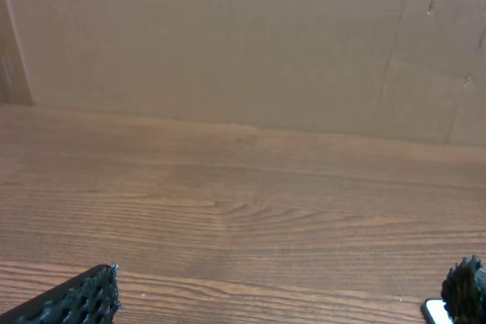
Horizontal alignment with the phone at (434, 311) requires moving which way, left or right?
Right, I think.

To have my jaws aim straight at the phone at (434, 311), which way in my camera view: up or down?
Nudge it down.

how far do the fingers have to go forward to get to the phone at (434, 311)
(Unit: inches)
About 4.9 inches along the axis.

